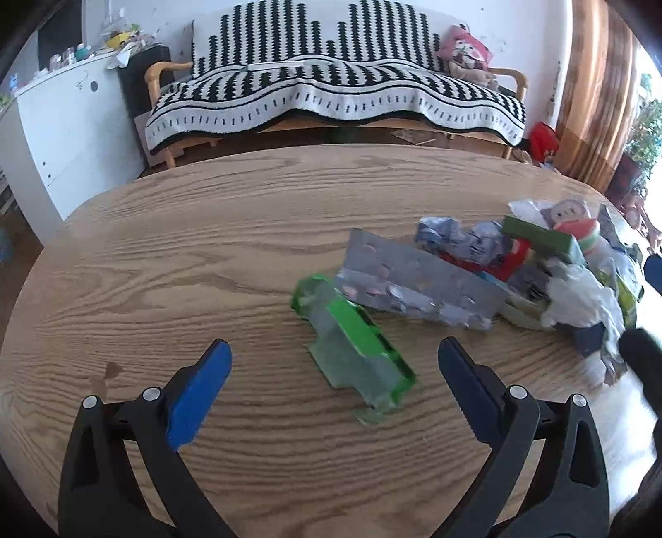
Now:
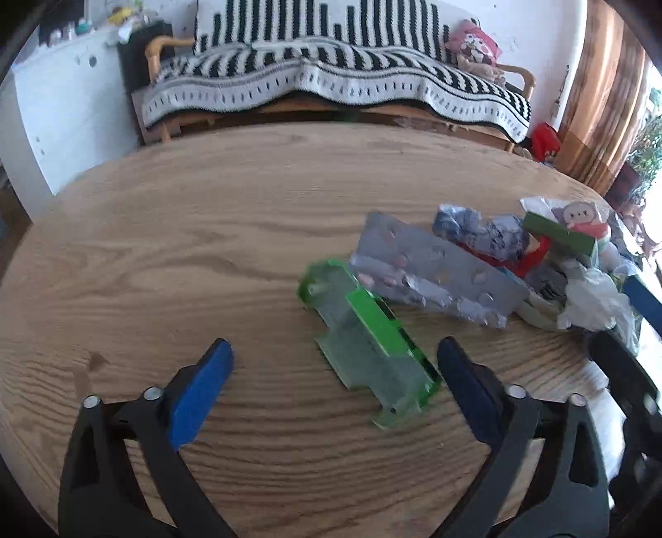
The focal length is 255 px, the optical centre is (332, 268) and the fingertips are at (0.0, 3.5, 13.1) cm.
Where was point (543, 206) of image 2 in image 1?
[530, 208]
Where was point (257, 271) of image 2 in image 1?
[256, 287]
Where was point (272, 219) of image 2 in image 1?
[269, 239]
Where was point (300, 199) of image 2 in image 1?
[295, 219]
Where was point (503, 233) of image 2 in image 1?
[482, 239]
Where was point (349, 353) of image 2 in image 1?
[335, 356]
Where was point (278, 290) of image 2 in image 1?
[274, 303]
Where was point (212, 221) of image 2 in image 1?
[214, 243]
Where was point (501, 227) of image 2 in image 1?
[480, 234]
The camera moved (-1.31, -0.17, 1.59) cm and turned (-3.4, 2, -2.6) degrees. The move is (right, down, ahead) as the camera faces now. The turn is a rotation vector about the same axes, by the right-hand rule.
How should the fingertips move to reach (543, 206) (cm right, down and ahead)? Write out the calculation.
Match in image 1: (530, 208)
Lens distortion: too large to triangulate
Estimated depth ≈ 19.7 cm
Right of the camera ≈ 22.5 cm
Down from the camera ≈ -6.6 cm
From the fingertips = (right, down, depth) − fingertips = (22.5, -6.6, 19.7) − (0.0, 3.5, 13.1) = (22.5, -10.1, 6.6) cm
Between the fingers? no
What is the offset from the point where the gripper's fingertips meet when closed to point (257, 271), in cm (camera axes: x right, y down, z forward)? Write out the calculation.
Match in image 1: (256, 287)
Lens distortion: too large to triangulate
Estimated depth ≈ 14.9 cm
Right of the camera = (x − centre x) × depth / focal length = (257 − 332) × 14.9 / 255 = -4.4 cm
Down from the camera = (y − centre y) × depth / focal length = (271 − 268) × 14.9 / 255 = 0.2 cm
From the fingertips = (right, down, depth) − fingertips = (-4.4, 0.2, 14.9) − (0.0, 3.5, 13.1) = (-4.4, -3.3, 1.8) cm
Between the fingers? no
